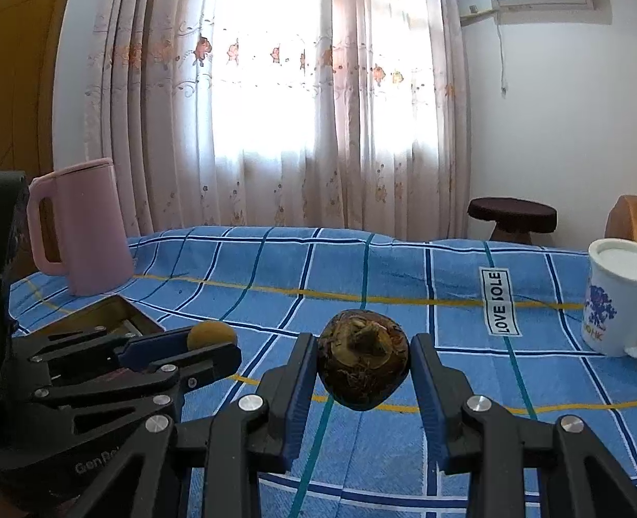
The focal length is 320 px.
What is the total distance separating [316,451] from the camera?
0.183m

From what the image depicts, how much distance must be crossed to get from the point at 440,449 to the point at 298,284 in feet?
1.116

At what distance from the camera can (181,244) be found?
1.668 feet

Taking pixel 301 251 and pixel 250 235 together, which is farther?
pixel 250 235

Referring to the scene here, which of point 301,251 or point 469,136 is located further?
point 469,136

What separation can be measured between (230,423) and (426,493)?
0.138 meters

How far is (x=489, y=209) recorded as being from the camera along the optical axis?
1759 millimetres

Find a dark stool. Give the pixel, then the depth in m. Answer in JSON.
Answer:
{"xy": [511, 212], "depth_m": 1.657}

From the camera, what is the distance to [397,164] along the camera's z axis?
1790mm

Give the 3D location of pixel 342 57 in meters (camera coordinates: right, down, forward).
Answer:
(0.086, -0.973, 1.325)

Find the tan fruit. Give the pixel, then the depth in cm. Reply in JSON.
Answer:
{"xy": [209, 333], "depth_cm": 16.8}

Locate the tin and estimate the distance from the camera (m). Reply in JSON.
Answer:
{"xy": [97, 314], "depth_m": 0.307}

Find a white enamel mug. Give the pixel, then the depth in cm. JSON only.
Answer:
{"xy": [618, 301], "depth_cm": 18.7}

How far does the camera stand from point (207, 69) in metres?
0.997

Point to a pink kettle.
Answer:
[80, 228]

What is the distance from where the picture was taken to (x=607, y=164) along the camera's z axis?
56.56 inches

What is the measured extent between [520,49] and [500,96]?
1.474ft

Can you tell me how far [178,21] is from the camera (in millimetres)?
886

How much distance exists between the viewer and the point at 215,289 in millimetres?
426

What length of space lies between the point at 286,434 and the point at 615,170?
8.119 ft

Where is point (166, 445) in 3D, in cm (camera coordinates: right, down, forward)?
(-3.9, 4.5, 6.2)

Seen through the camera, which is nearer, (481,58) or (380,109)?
(380,109)
